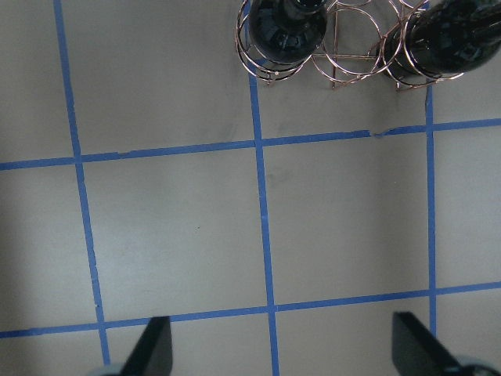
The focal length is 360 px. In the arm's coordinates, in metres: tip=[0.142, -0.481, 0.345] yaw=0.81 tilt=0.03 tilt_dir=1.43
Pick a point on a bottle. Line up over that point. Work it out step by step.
Bottle: at (286, 27)
Where the gripper would land: (255, 211)
Gap right in the picture ≈ 0.021 m
Gap up in the picture ≈ 0.181 m
Picture right, in the arm's axes = (cos(yaw), sin(yaw)) = (cos(0.81), sin(0.81)) = (0.689, 0.724)
Picture up, in the arm's axes = (-sin(yaw), cos(yaw)) = (-0.724, 0.689)
Move = gap right × picture right + gap up × picture up = 0.021 × (0.689, 0.724) + 0.181 × (-0.724, 0.689) = (-0.117, 0.140) m
Target = tip + move = (0.142, -0.481) + (-0.117, 0.140) = (0.025, -0.341) m
Distance to move = √((-0.117)² + 0.140²) = 0.182 m
Lined up before moving (within 0.02 m)? 0.182 ≥ 0.02, so no
